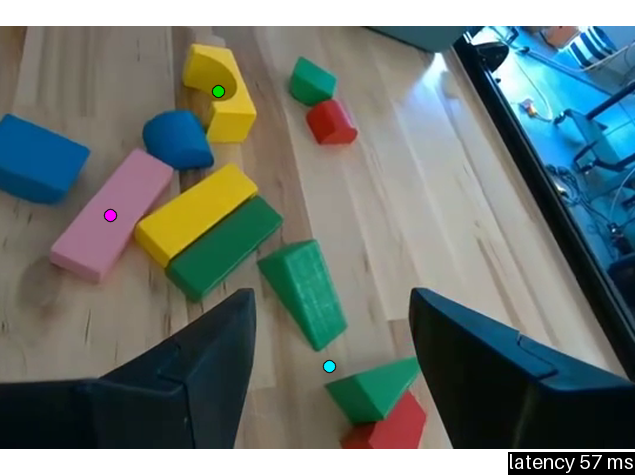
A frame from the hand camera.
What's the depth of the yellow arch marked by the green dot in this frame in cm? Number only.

27.0

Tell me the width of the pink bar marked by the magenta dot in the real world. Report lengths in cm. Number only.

2.5

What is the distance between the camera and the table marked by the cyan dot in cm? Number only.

22.2

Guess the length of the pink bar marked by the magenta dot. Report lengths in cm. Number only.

7.6

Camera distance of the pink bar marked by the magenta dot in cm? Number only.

19.0

